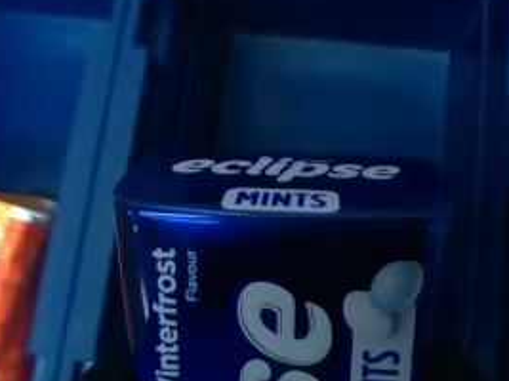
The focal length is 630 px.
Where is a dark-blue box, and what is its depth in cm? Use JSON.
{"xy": [281, 305], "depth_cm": 7.0}
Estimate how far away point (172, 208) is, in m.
0.069
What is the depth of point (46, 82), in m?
0.226
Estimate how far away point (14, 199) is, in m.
0.186
